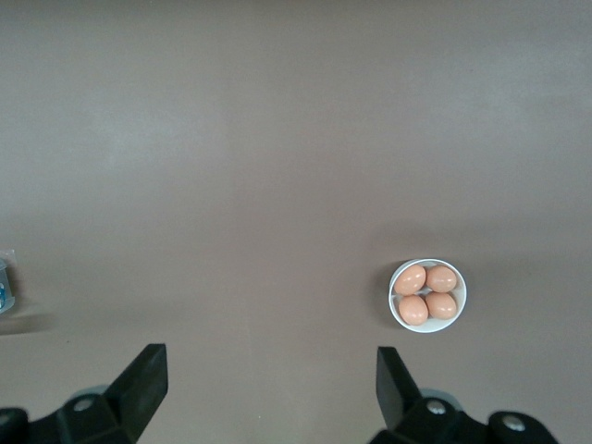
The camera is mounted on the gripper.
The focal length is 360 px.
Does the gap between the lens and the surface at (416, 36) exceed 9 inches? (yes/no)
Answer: yes
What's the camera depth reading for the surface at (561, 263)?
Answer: 22.8 inches
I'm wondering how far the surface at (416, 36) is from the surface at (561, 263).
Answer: 16.9 inches
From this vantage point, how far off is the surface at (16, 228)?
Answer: 23.0 inches
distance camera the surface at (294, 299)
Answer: 23.5 inches
